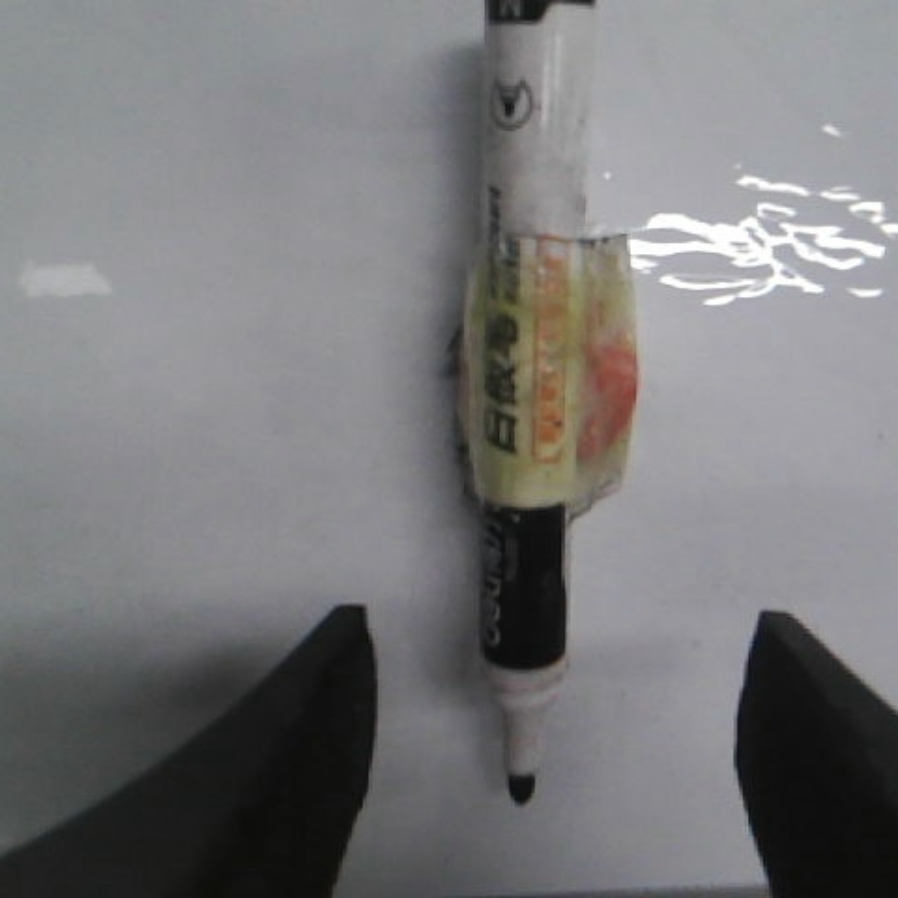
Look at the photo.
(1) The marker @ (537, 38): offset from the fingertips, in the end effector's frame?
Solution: Left 0.2 cm, up 7.5 cm and forward 3.3 cm.
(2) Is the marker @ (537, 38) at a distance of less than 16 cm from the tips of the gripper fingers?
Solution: Yes.
